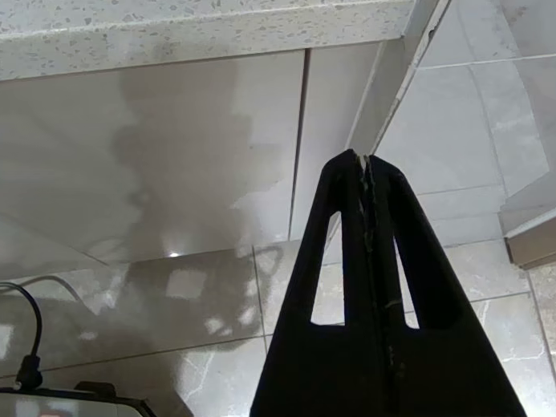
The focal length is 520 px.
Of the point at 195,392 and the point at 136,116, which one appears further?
the point at 195,392

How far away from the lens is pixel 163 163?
53.8cm

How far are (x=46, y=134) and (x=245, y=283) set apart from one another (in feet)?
2.179

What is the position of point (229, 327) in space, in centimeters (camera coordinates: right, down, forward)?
(-9.2, 23.5, 104.1)

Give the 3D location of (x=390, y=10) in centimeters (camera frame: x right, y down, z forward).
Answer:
(6.6, -11.5, 29.3)

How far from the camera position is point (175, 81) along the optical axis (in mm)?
367

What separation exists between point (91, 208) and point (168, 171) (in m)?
0.157

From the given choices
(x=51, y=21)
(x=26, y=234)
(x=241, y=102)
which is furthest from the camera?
(x=26, y=234)

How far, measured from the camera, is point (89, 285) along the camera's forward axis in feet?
3.499

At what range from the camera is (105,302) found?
1.062 metres

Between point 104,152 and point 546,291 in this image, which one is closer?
point 104,152

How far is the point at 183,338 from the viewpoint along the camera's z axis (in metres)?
1.046

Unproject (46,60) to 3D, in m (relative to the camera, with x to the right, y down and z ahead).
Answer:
(-0.131, -0.084, 0.301)

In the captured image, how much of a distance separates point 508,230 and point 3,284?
40.10 inches

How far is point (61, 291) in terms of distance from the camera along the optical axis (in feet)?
3.504

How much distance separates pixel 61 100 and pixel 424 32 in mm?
254

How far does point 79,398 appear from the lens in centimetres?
87.2

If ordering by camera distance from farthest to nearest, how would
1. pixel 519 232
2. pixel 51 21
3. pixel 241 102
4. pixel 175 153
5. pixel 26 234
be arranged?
pixel 519 232 → pixel 26 234 → pixel 175 153 → pixel 241 102 → pixel 51 21

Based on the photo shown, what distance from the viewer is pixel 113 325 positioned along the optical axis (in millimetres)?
1058

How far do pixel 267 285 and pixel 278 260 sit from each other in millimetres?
54

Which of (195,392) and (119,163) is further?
(195,392)

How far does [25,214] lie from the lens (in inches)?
25.57

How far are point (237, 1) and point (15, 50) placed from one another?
4.87 inches
